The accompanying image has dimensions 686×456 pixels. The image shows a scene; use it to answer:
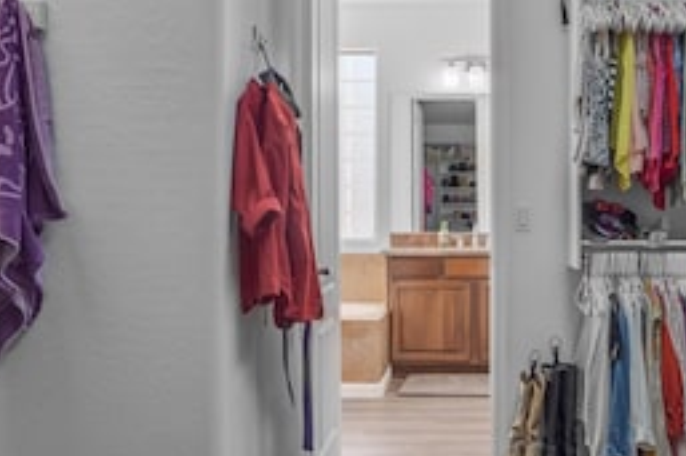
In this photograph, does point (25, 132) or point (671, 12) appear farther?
point (671, 12)

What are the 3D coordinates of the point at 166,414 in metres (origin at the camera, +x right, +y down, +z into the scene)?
(-0.46, 0.51, 2.59)

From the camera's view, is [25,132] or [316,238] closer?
[25,132]

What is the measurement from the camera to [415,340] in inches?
240

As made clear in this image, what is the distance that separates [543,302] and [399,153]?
2970mm

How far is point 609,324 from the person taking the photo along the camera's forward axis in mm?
3326

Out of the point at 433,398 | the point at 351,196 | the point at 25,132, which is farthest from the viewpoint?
the point at 351,196

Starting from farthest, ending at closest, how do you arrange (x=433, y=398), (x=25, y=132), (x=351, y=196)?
(x=351, y=196)
(x=433, y=398)
(x=25, y=132)

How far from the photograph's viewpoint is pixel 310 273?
2.88 m

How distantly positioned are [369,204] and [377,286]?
2.13 feet

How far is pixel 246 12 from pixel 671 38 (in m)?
1.60

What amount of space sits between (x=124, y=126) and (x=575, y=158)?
5.54 feet

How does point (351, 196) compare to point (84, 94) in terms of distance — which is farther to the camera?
point (351, 196)

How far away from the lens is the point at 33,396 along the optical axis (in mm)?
2616

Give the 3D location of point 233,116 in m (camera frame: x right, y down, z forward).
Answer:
(-0.31, -0.33, 2.73)

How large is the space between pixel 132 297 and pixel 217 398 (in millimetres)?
358

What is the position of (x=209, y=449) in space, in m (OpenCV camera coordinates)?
(-0.35, 0.60, 2.58)

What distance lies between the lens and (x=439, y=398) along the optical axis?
5.33 meters

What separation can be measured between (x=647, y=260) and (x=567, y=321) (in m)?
0.47

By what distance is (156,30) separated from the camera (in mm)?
2575

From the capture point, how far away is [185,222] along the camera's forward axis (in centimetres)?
258

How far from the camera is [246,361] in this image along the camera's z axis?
2.90 meters

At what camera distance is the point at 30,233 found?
98.5 inches
